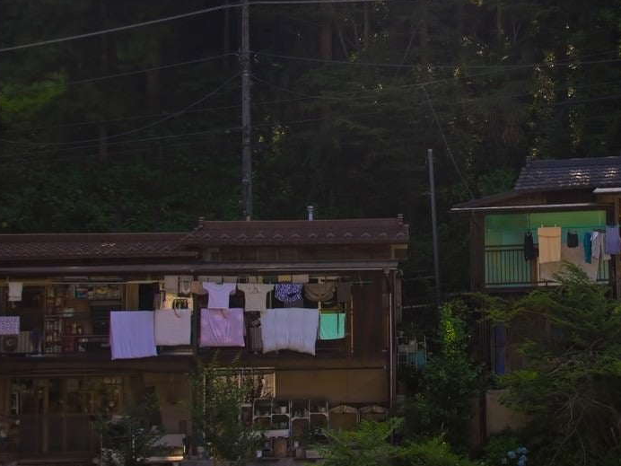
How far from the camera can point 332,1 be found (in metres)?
36.3

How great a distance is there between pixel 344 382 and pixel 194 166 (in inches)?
494

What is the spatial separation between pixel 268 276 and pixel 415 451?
5403 millimetres

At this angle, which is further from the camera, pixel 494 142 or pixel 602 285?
pixel 494 142

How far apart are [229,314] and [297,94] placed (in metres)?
11.6

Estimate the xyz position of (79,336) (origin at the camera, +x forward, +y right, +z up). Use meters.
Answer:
(27.42, -4.47, -1.99)

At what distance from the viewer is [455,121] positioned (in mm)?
35372

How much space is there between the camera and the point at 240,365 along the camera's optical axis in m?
26.9

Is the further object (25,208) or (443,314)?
(25,208)

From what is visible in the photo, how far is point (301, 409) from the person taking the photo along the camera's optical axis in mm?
27012

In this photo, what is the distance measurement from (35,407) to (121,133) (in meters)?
12.6

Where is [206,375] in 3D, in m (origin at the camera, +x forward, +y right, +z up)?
(24.78, -1.82, -2.52)

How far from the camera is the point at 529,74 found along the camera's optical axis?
1422 inches

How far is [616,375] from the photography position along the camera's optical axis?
78.3ft

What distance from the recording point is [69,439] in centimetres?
2672

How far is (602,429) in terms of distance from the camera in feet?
79.3

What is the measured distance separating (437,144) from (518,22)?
472cm

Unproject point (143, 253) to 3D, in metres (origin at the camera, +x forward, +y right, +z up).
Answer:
(27.77, -3.31, -0.39)

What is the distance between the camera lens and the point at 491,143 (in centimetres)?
3586

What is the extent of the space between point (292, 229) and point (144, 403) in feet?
15.1
